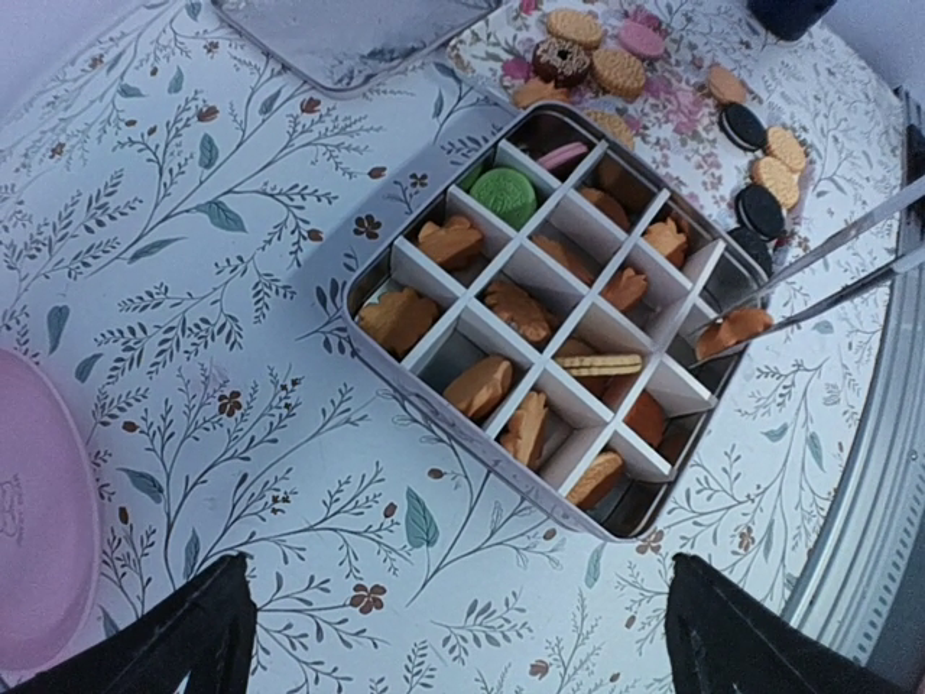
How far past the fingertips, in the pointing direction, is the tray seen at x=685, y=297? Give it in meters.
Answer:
0.172 meters
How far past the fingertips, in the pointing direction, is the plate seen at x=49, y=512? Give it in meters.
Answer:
0.079 meters
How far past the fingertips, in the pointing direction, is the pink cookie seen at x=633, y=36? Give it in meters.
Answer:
0.375 meters
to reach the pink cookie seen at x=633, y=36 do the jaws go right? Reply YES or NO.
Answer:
YES
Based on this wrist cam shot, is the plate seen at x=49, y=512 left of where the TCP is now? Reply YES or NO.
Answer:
YES
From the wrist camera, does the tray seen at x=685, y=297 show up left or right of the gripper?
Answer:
right
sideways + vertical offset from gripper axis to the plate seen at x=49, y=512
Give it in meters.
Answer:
0.237 meters to the left, 0.091 meters down
